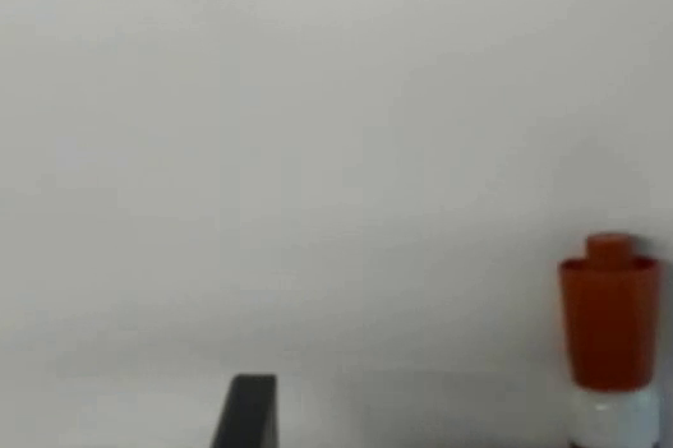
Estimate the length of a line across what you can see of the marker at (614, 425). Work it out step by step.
True size ≈ 1.8 cm
Opposite edges: (568, 425), (660, 425)
Size in pixels = 660 - 568 = 92 px
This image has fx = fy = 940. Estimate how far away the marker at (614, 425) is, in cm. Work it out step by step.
Distance from the camera = focal length × true size / size in pixels = 940 × 1.8 / 92 = 18.4 cm
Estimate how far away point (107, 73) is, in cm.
19.0
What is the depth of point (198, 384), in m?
0.205
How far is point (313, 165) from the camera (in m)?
0.188
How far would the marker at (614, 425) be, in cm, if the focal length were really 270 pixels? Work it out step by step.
Distance from the camera = focal length × true size / size in pixels = 270 × 1.8 / 92 = 5.3 cm
